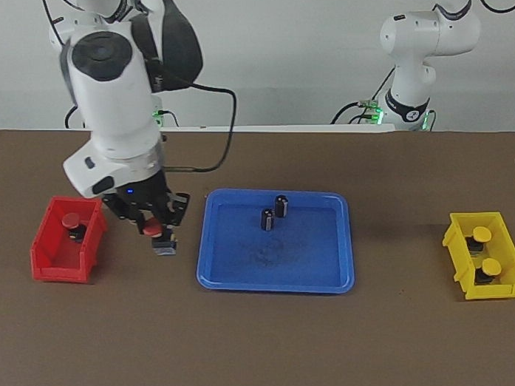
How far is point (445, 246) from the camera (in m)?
1.027
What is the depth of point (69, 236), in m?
1.004
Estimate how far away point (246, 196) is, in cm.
109.1
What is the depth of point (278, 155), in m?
1.198
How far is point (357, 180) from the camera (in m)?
1.150
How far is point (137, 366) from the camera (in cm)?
86.8
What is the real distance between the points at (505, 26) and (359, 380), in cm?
151.1
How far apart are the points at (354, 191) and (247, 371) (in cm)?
51.4
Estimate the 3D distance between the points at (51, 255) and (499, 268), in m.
0.943
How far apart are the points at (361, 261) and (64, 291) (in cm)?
64.4
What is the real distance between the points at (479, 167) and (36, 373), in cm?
112.6
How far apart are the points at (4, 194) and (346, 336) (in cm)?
87.2
